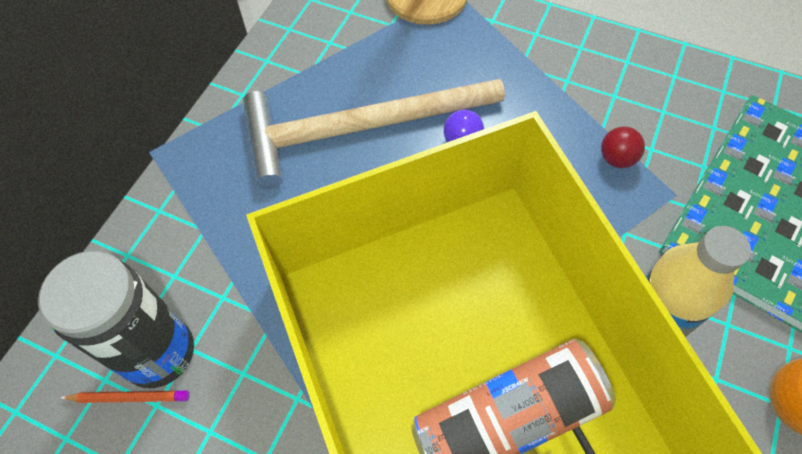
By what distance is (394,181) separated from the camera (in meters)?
0.536

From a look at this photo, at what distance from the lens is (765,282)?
57.8cm

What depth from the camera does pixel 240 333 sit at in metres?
0.577

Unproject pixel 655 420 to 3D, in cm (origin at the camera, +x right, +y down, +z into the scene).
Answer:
(21.4, 16.2, 52.5)

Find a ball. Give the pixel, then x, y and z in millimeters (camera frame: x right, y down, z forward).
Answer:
(462, 125), at (62, -103, 634)

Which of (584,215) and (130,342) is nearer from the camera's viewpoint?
(130,342)

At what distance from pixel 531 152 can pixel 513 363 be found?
0.190 m

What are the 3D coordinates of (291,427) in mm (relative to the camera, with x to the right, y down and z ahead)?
(-94, 171, 537)

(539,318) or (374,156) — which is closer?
(539,318)

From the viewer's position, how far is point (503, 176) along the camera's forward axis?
24.04 inches

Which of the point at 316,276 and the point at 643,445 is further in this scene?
the point at 316,276

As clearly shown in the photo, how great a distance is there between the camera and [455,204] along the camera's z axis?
2.035 ft

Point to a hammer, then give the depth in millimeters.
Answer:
(348, 122), 661 millimeters

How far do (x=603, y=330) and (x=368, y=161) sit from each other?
0.289 meters

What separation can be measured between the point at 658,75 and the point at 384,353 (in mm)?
448

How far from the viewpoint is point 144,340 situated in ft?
1.552

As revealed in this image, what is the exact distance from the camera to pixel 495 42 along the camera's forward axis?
741 mm

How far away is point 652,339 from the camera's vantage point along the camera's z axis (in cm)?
48.2

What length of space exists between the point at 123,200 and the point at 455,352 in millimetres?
372
